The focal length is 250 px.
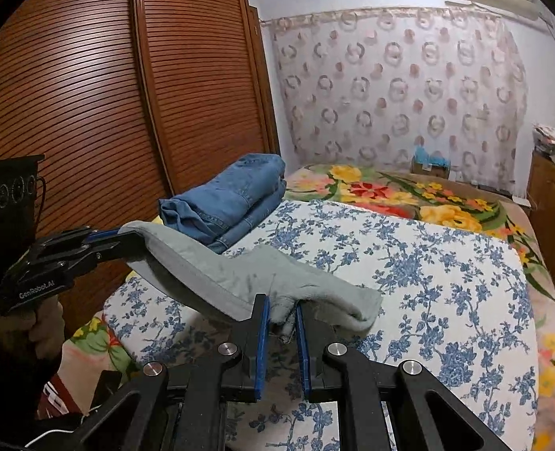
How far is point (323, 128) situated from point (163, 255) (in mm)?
2237

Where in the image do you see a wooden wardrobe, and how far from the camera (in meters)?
[124,108], 0.720 meters

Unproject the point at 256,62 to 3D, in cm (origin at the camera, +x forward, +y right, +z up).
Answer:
(119.8, -12.3, 94.2)

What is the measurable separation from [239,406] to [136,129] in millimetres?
951

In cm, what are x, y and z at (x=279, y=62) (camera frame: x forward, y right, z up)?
(199.1, 1.2, 155.9)

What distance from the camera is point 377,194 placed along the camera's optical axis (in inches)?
46.38

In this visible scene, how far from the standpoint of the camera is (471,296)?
0.262 metres

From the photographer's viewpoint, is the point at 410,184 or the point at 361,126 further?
the point at 361,126

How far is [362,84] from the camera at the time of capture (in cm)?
174.2

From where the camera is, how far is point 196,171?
104.5 centimetres

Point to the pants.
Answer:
(266, 275)

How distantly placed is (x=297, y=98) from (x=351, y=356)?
2.387 meters

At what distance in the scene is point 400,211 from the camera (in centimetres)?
100.0

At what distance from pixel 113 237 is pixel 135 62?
0.936m

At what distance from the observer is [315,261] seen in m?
0.390

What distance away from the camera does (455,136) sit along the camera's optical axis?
4.969ft

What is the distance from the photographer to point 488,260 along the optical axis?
30.7cm

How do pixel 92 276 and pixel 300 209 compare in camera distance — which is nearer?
pixel 300 209

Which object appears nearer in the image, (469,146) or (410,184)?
(410,184)
